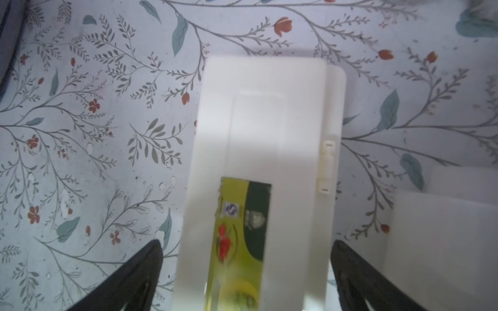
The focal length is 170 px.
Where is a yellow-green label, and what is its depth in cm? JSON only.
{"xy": [237, 248], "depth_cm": 9.9}
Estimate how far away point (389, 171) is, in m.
0.118
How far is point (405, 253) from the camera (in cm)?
11.1
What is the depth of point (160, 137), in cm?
16.3
